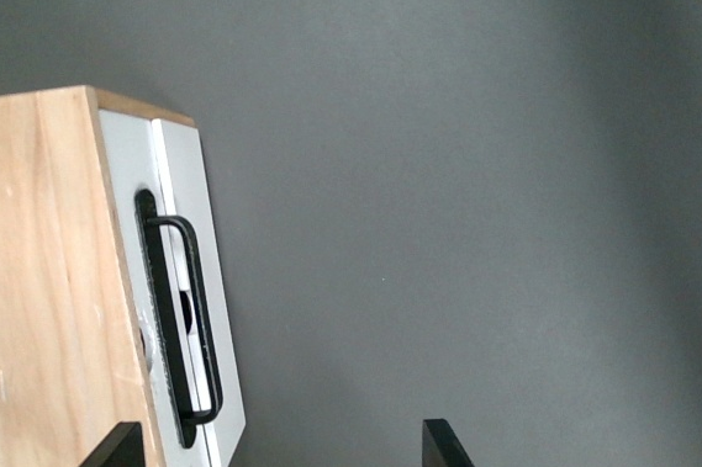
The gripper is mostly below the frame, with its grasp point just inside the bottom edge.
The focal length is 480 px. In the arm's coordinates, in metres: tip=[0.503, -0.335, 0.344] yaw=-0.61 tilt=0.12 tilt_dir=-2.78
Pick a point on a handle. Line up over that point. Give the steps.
Handle: pixel (204, 322)
Going straight down, the gripper lands at: (326, 268)
Offset right in the picture ~ -0.088 m
Offset up in the picture ~ -0.013 m
Picture right, in the arm's axes = (cos(yaw), sin(yaw)) = (cos(-0.61), sin(-0.61)) = (0.820, -0.573)
Picture up, in the arm's axes = (-sin(yaw), cos(yaw)) = (0.573, 0.820)
Move = offset right * picture right + offset up * picture up = -0.088 * (0.820, -0.573) + (-0.013) * (0.573, 0.820) = (-0.080, 0.040) m
New position = tip + move = (0.503, -0.335) + (-0.080, 0.040) = (0.423, -0.295) m
Length of the move = sqrt((-0.080)**2 + 0.040**2) = 0.089 m
Lined up before the move (within 0.02 m)? 0.089 >= 0.02, so no
